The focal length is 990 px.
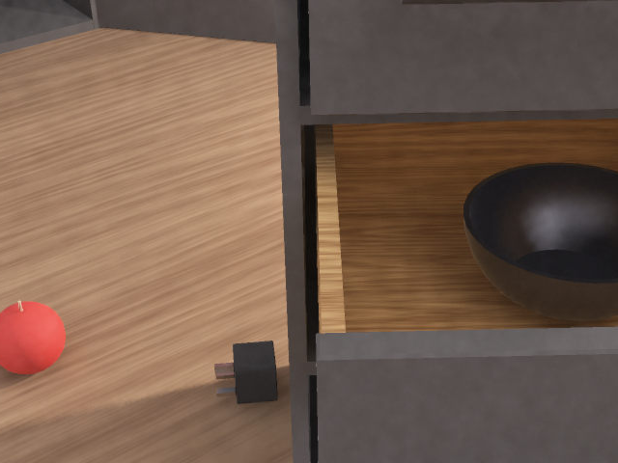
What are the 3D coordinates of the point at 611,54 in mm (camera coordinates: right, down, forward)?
(114, -67, 370)

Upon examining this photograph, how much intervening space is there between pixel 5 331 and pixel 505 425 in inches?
24.99

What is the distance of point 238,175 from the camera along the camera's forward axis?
1.167 m

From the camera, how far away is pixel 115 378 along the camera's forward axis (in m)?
0.873

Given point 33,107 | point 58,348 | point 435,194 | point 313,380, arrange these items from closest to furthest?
1. point 435,194
2. point 313,380
3. point 58,348
4. point 33,107

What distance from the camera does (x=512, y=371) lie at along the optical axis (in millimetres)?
286

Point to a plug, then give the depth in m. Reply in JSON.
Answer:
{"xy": [250, 372], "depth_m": 0.819}

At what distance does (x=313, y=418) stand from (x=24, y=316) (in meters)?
0.339

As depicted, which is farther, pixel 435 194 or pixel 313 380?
pixel 313 380

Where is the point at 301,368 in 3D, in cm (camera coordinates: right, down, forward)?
(-0.3, 6.5, 47.0)

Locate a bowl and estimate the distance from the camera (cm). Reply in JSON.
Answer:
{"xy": [575, 238], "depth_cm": 52.8}

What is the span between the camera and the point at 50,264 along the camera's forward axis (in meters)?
1.020

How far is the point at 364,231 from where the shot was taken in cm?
55.4

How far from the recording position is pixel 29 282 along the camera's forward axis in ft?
3.267

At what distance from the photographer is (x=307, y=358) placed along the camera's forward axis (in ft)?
1.542

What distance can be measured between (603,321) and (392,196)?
0.506 ft

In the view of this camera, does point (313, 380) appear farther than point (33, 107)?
No

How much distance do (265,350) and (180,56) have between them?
739mm

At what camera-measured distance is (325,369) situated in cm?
28.5
